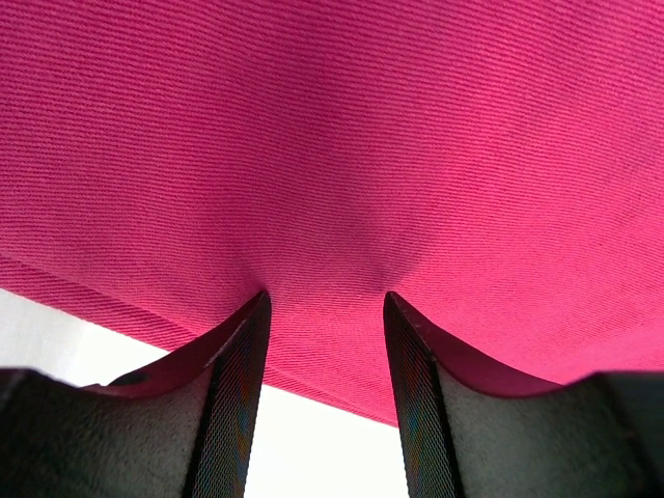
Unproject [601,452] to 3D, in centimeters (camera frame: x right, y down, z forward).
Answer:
(2.4, 1.8, 3.6)

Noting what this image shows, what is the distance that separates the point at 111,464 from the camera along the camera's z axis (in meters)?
0.049

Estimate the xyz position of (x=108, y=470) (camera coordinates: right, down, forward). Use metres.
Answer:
(-0.027, 0.026, 0.048)

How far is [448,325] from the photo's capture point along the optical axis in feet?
0.688

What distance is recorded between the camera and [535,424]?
47 mm

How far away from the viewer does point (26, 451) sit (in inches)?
1.44

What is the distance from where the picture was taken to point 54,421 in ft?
0.130

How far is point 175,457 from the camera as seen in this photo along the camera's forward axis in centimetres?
6.2

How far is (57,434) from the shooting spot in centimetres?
4.0

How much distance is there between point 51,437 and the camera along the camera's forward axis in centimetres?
3.9

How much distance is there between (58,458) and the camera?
1.57 inches

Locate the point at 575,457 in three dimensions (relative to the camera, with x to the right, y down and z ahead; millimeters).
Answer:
(24, 20, 40)
